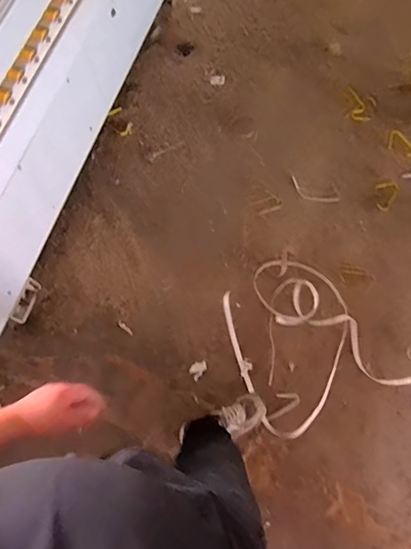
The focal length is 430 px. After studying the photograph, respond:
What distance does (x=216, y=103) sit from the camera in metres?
1.850

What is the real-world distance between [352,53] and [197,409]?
5.335ft

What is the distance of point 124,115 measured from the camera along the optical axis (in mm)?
1780

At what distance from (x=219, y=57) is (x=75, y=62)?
0.732m

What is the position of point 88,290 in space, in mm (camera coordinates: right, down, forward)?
(-433, 61, 1594)

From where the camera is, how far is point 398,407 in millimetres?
1419

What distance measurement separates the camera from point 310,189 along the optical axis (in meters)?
1.695

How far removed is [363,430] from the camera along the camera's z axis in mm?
1415

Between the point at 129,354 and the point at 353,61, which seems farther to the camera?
the point at 353,61

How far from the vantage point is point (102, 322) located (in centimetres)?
157.3

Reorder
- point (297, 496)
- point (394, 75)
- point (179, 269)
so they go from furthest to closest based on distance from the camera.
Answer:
point (394, 75) → point (179, 269) → point (297, 496)

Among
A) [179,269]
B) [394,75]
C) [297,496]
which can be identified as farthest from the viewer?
[394,75]

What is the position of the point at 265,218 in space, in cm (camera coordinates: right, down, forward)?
(23.0, -21.4, 163.9)

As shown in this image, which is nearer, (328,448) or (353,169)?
(328,448)

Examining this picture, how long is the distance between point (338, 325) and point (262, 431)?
0.445m

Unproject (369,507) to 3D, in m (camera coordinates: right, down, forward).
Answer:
(0.526, 0.746, 1.382)

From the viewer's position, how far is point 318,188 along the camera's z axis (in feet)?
5.540

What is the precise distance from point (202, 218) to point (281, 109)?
62.3cm

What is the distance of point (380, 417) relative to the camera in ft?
4.645

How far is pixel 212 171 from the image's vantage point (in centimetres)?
173.9

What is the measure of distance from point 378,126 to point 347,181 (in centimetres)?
31.5

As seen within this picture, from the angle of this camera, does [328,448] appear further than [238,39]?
No

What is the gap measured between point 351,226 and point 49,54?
1152mm
